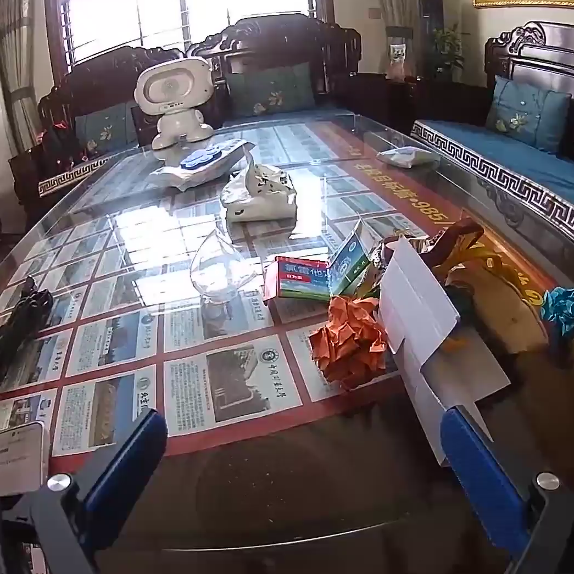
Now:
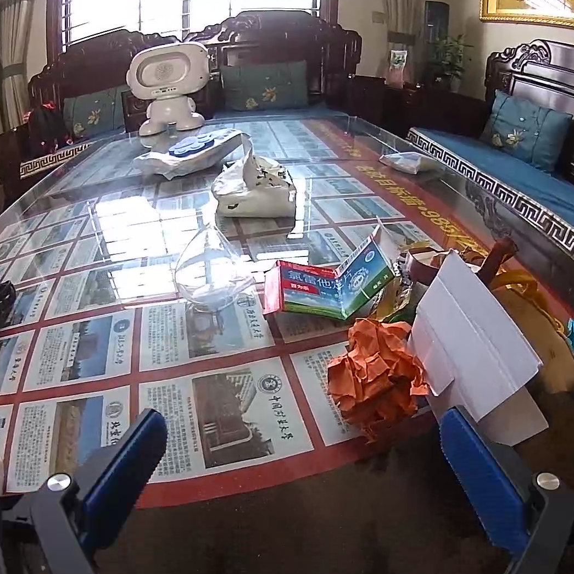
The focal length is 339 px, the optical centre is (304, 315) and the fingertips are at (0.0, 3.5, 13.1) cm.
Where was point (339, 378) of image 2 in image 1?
[318, 344]
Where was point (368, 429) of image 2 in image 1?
[343, 384]
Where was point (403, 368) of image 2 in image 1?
[368, 332]
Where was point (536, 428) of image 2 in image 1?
[499, 384]
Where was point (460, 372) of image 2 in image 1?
[409, 332]
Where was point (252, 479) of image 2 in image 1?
[252, 428]
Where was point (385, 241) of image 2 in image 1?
[365, 233]
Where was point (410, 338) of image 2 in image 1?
[378, 310]
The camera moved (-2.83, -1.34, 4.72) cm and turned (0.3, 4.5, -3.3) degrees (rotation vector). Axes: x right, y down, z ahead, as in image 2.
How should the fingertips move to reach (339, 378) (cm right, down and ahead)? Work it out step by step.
In image 1: (318, 344)
Lens distortion: small
With the camera's turn undone = (318, 344) rotated by (-0.3, -4.5, 3.3) degrees = (290, 346)
Disparity in x = 290 - 339 = -49 px
Pixels from centre = 290 - 304 = -14 px
Depth = (focal length * move right - pixels from centre * move ahead) / disparity = (339 * (-2.83) - (-14) * 4.72) / (-49) = (-959.37 - (-66.08)) / (-49) = -893.29 / (-49) = 18.2 cm
Right of the camera = (x - centre x) * depth / focal length = (339 - 304) * 18.2 / 339 = 1.9 cm
Down from the camera = (y - centre y) * depth / focal length = (378 - 315) * 18.2 / 339 = 3.4 cm
From the fingertips = (right, down, depth) - fingertips = (1.9, 3.4, 18.2) - (0.0, 3.5, 13.1) = (1.9, -0.1, 5.1) cm
Between the fingers? no
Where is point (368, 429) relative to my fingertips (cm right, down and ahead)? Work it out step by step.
In image 1: (343, 384)
Lens distortion: small
With the camera's turn undone = (343, 384) rotated by (-0.3, -4.5, 3.3) degrees = (312, 387)
Disparity in x = 312 - 368 = -56 px
Pixels from centre = 312 - 304 = 8 px
Depth = (focal length * move right - pixels from centre * move ahead) / disparity = (339 * (-2.83) - 8 * 4.72) / (-56) = (-959.37 - 37.76) / (-56) = -997.13 / (-56) = 17.8 cm
Right of the camera ~ 3.6 cm
Down from the camera ~ 6.3 cm
From the fingertips = (right, down, depth) - fingertips = (3.6, 6.3, 17.8) - (0.0, 3.5, 13.1) = (3.6, 2.8, 4.7) cm
Between the fingers? no
